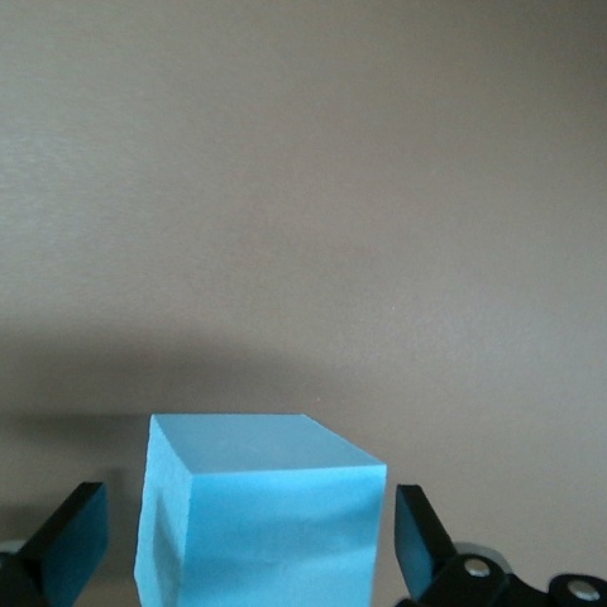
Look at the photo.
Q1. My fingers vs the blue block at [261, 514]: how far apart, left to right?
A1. 0.5 centimetres to the right.

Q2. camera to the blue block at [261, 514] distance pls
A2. 12.7 centimetres.

